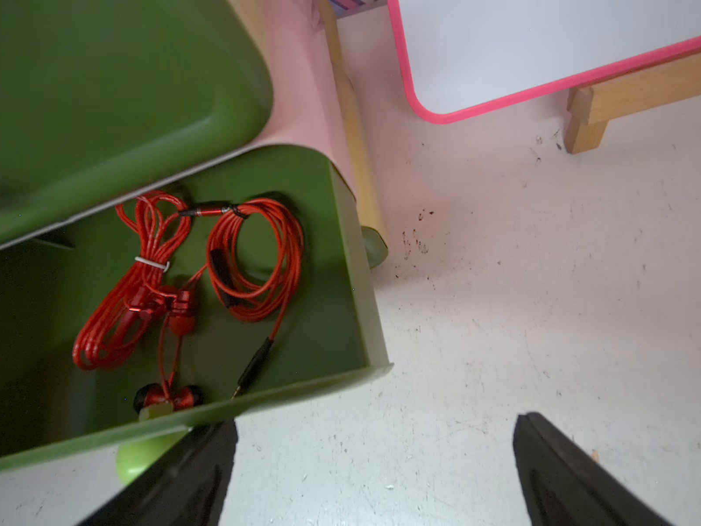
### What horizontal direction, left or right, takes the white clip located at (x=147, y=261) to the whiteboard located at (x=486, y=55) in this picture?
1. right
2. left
1

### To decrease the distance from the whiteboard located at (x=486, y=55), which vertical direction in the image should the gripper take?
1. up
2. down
1

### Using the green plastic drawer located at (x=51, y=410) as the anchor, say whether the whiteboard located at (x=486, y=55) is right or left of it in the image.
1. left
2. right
2

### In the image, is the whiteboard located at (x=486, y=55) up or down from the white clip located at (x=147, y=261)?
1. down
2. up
2

